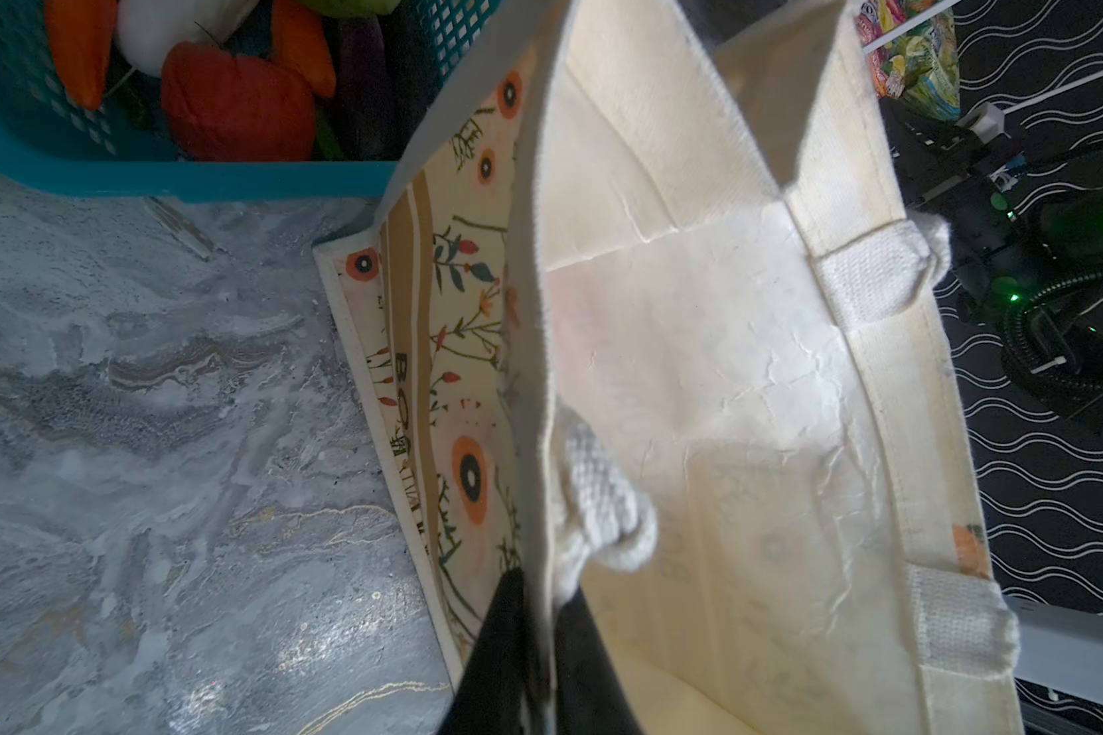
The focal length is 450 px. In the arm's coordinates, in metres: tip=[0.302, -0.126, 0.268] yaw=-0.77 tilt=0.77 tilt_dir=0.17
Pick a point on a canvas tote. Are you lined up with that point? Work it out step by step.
Canvas tote: pixel (709, 385)
Where the gripper would land if lowered straight down: (358, 465)
Offset right in the image ~ 0.152 m
Offset up in the image ~ 0.049 m
Image right, in the arm's axes = (cos(yaw), sin(yaw)) = (cos(-0.77), sin(-0.77)) = (0.718, -0.696)
Image up, in the arm's axes = (-sin(yaw), cos(yaw)) = (0.696, 0.718)
Move = offset right * image right + offset up * image up = 0.152 * (0.718, -0.696) + 0.049 * (0.696, 0.718) = (0.143, -0.071) m
Goal = tip + move = (0.302, -0.126) + (0.143, -0.071) = (0.445, -0.197) m
Distance to move = sqrt(0.143**2 + (-0.071)**2) = 0.160 m
Lined up (within 0.02 m)? 0.160 >= 0.02, so no
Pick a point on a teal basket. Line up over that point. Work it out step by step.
Teal basket: pixel (192, 178)
Where the gripper would land if lowered straight down: (358, 465)
Offset right in the image ~ -0.089 m
Offset up in the image ~ 0.132 m
Image right, in the arm's axes = (cos(yaw), sin(yaw)) = (cos(-0.77), sin(-0.77)) = (0.718, -0.696)
Image up, in the arm's axes = (-sin(yaw), cos(yaw)) = (0.696, 0.718)
Move = offset right * image right + offset up * image up = -0.089 * (0.718, -0.696) + 0.132 * (0.696, 0.718) = (0.028, 0.157) m
Goal = tip + move = (0.302, -0.126) + (0.028, 0.157) = (0.330, 0.031) m
Distance to move = sqrt(0.028**2 + 0.157**2) = 0.159 m
Lined up already (within 0.02 m)? 0.159 >= 0.02, so no
